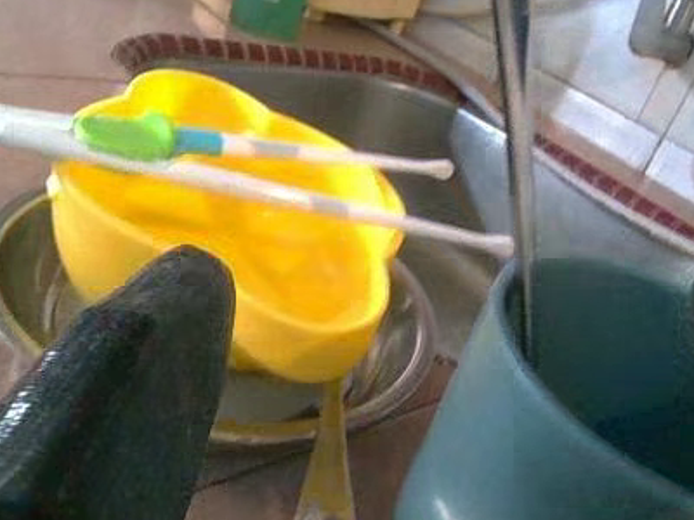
Which is more close to camera, point 521,515 or point 177,49?
Point 521,515
Which of these two is further from the camera: point 216,87, point 394,385?
Point 216,87
depth check: point 205,418 vs point 380,248, which is farther
Point 380,248
Give the depth of point 85,136 relative to the camera.
Around 20.0 cm
How far is point 216,87 located from point 380,248?
Around 10.9 cm
